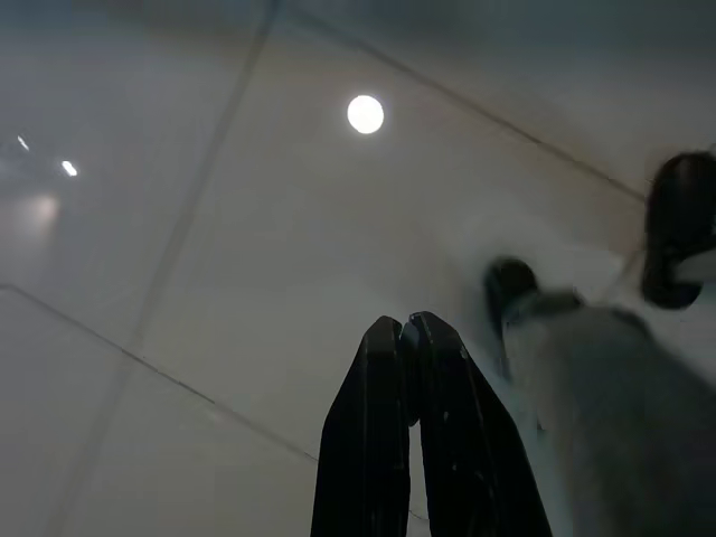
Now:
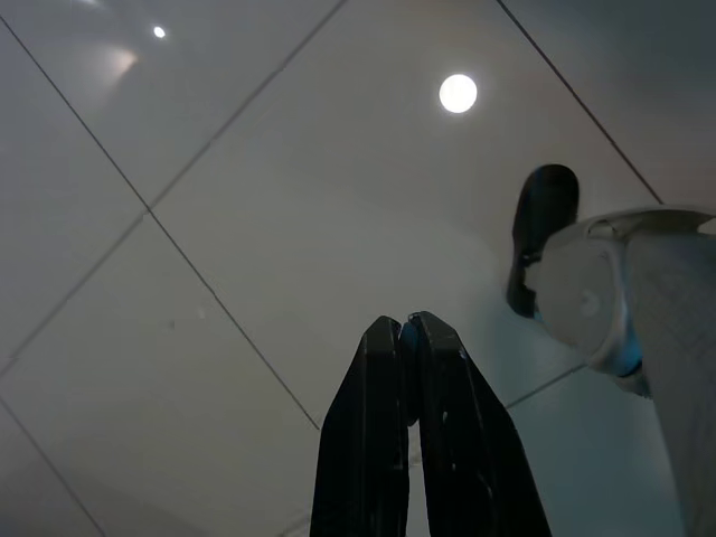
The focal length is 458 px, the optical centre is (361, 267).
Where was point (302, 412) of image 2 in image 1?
hidden
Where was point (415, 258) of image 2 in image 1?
[369, 294]
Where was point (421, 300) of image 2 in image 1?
hidden
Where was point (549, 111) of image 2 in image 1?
[430, 118]
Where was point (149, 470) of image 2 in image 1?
out of view
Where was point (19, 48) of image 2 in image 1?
out of view
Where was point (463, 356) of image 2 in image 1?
on the gripper
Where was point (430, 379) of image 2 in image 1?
on the gripper
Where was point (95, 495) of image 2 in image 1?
out of view
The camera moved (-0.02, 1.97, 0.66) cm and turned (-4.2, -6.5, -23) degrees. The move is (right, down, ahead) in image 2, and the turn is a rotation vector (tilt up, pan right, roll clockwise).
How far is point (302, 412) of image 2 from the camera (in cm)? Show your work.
Match in image 1: hidden, so can't triangulate
Depth by eye ≈ 73.7 cm
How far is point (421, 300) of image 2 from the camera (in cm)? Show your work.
Match in image 1: hidden, so can't triangulate
Depth by eye ≈ 64.7 cm
